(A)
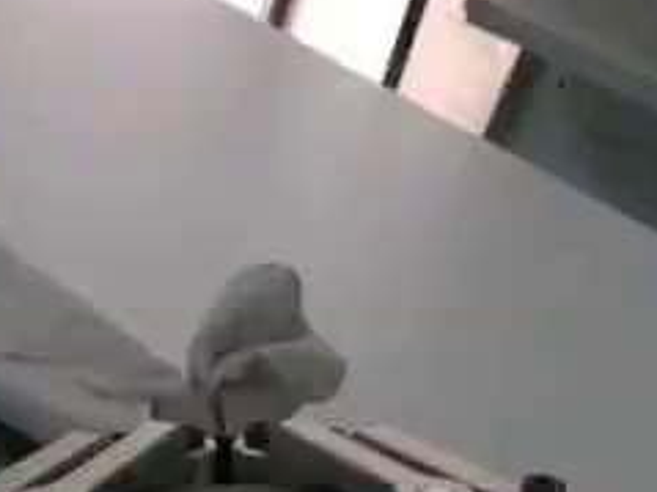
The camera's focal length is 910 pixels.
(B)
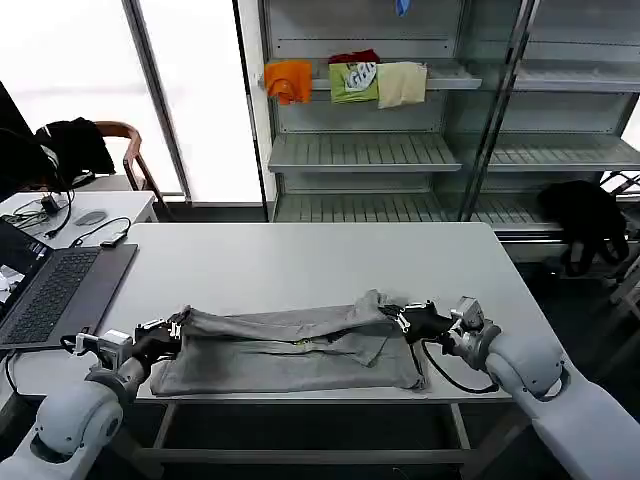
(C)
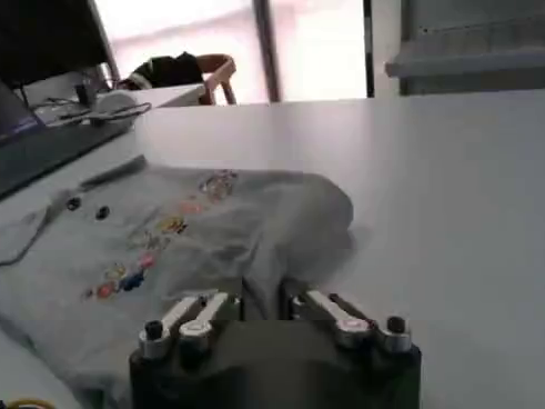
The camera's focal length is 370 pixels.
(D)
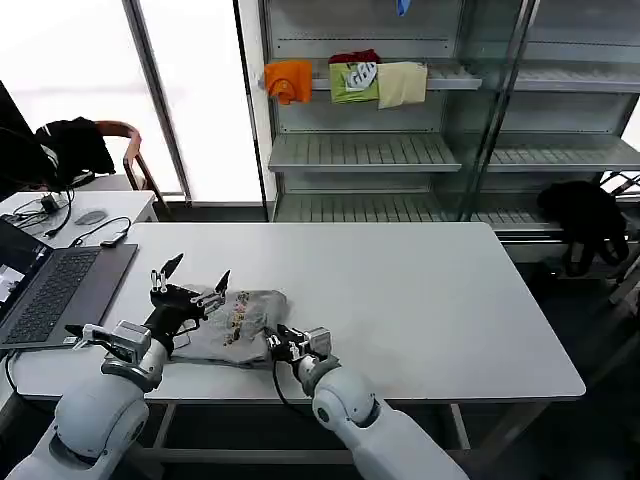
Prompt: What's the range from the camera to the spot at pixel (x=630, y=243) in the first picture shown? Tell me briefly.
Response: Roughly 22.7 in.

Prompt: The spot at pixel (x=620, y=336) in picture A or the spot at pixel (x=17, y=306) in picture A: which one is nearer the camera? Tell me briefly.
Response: Pretty sure it's the spot at pixel (x=17, y=306) in picture A.

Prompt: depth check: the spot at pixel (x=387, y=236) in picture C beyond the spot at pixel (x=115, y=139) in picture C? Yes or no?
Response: no

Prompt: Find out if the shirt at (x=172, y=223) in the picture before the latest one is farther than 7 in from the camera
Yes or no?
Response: yes

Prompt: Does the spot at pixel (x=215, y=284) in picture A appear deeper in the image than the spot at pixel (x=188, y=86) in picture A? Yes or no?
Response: no

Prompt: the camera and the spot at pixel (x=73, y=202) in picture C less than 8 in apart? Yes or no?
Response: no

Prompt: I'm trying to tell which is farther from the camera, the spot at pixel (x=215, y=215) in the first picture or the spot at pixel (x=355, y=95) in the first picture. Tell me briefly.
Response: The spot at pixel (x=355, y=95) in the first picture, I'd say.

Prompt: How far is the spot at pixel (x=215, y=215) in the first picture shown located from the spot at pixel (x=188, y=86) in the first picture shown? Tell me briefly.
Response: roughly 6.0 in

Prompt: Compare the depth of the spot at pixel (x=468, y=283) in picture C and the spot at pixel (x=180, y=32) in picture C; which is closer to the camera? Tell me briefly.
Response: The spot at pixel (x=468, y=283) in picture C, it seems.

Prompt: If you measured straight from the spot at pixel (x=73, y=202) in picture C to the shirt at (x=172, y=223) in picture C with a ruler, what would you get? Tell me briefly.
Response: About 5.3 in apart.

